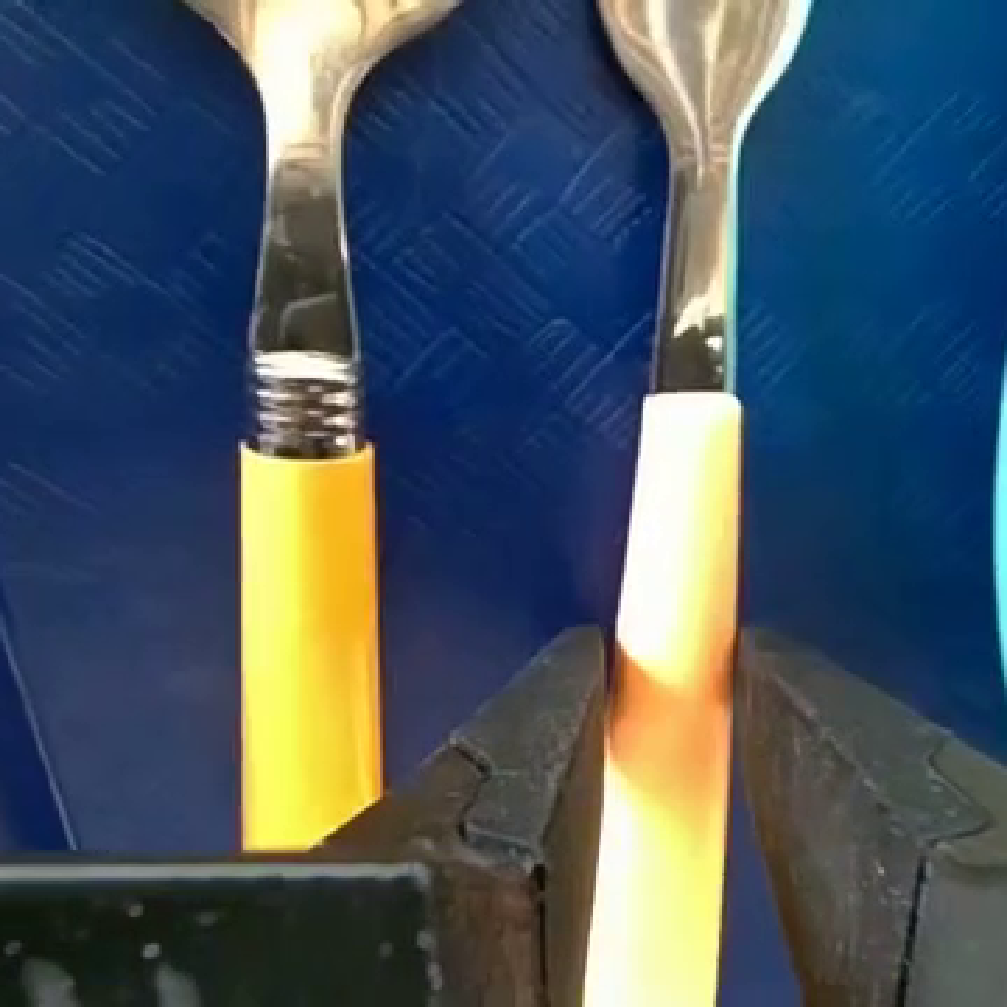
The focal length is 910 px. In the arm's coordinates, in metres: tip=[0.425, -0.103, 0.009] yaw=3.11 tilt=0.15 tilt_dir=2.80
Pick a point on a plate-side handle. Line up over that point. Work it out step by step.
Plate-side handle: at (675, 532)
Where the gripper would land: (680, 660)
Offset right in the picture ≈ -0.002 m
Offset up in the picture ≈ 0.016 m
Picture right, in the arm's axes = (cos(yaw), sin(yaw)) = (cos(3.11), sin(3.11)) = (-1.000, 0.032)
Picture up, in the arm's axes = (-sin(yaw), cos(yaw)) = (-0.032, -1.000)
Move = offset right · picture right + offset up · picture up = -0.002 · (-1.000, 0.032) + 0.016 · (-0.032, -1.000) = (0.001, -0.016) m
Target = tip + move = (0.425, -0.103) + (0.001, -0.016) = (0.426, -0.119) m
Length of the move = √(0.001² + (-0.016)²) = 0.016 m
Lined up already (within 0.02 m)? 0.016 < 0.02, so yes
